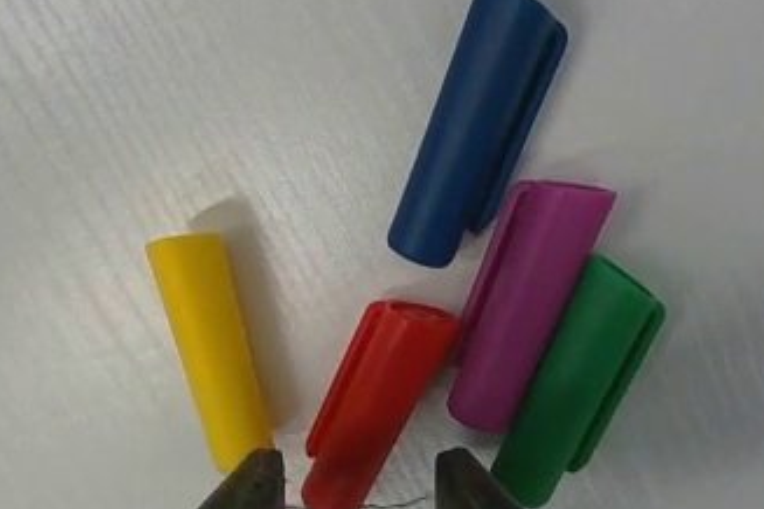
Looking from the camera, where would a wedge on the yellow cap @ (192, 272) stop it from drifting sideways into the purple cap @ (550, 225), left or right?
right
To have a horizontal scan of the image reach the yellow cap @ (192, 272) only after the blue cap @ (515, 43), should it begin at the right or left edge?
right
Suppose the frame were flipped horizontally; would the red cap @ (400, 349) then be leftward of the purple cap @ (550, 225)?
no
